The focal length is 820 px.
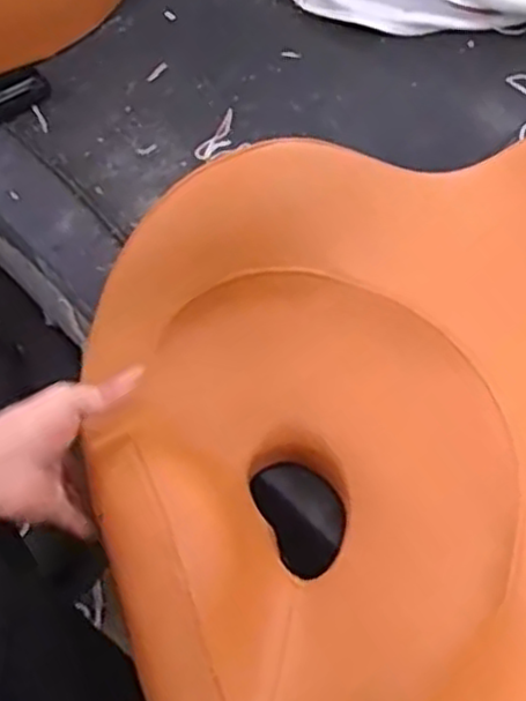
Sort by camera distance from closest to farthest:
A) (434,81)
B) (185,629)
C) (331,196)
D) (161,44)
(185,629) → (331,196) → (434,81) → (161,44)

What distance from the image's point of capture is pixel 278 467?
2.370 ft

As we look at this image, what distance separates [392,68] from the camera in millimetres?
971

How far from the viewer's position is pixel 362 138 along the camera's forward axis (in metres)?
0.94

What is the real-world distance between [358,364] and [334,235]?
11.0 centimetres

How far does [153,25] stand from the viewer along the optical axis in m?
1.08

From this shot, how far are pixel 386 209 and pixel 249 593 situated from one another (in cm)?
31.8

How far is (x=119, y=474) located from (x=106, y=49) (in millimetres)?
654

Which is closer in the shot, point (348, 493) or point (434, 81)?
point (348, 493)

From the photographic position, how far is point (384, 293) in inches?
26.31

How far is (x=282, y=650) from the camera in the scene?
2.026 ft

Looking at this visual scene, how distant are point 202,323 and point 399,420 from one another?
0.612 feet

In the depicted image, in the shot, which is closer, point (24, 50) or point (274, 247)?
point (274, 247)

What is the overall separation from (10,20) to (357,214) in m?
0.67

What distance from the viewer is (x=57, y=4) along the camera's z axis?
110.5 centimetres

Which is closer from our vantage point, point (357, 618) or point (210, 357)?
point (357, 618)

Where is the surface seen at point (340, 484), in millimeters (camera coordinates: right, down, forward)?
(64, 107, 675)

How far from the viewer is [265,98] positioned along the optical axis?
3.200 feet

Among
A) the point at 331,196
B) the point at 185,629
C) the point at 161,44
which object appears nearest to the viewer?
the point at 185,629

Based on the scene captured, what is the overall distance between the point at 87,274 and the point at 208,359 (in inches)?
9.95

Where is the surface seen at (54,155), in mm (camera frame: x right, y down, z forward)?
(-248, -237, 986)

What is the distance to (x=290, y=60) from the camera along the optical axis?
1021mm

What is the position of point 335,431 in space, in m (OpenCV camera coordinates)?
(0.061, 0.065, 0.679)
